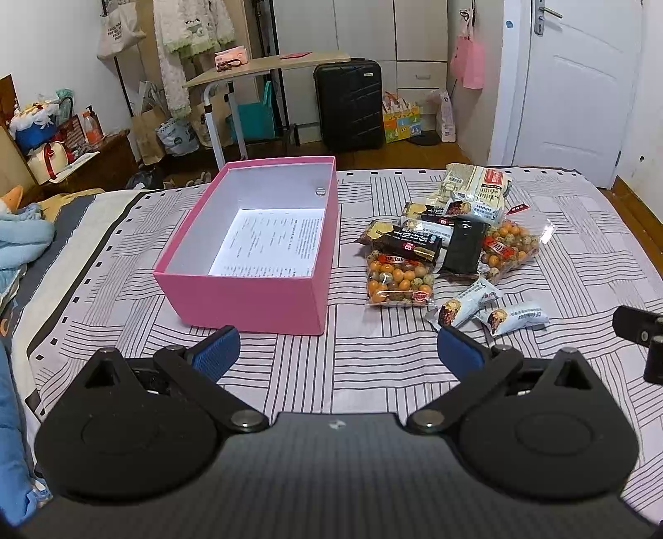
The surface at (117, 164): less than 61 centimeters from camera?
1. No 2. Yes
1
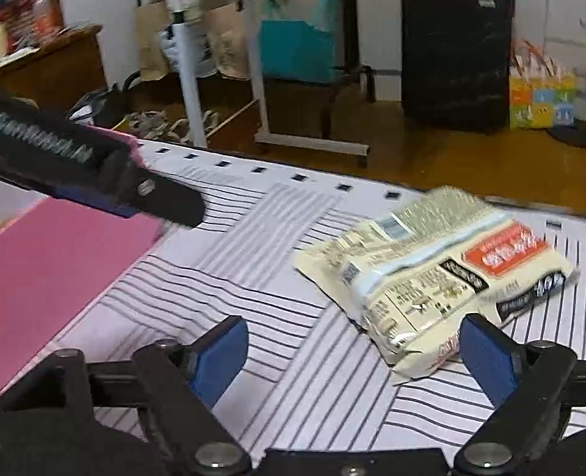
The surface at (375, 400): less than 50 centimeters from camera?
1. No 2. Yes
2
